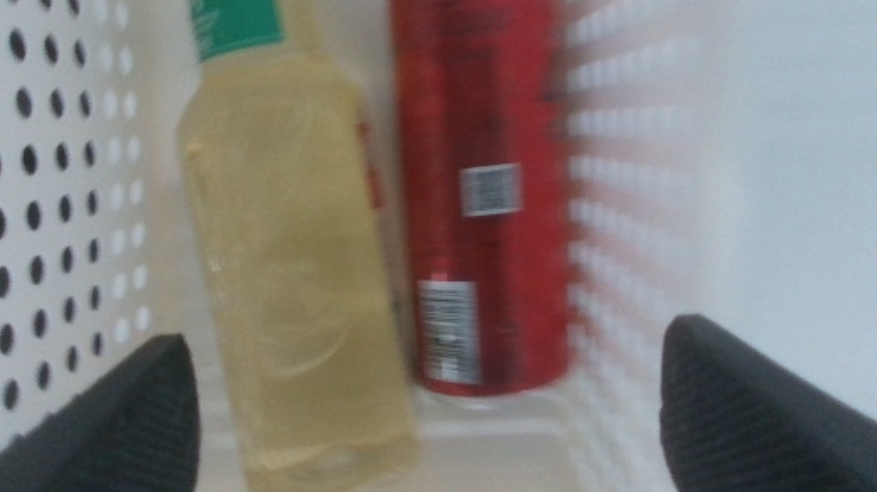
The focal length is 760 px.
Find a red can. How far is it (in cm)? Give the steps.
Location: (483, 162)
Endpoints: (401, 179), (566, 167)
Span in pixels = √((566 − 401)² + (179 − 167)²) = 165 px
Physical span ≈ 5.3 cm
Distance = focal length × physical span ÷ span in pixels = 760 × 5.3 ÷ 165 = 24.4 cm
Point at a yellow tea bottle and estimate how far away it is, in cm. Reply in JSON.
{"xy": [294, 256], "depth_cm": 22.1}
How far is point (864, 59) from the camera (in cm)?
28.3
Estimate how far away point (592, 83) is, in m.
0.257
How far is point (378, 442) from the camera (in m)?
0.232
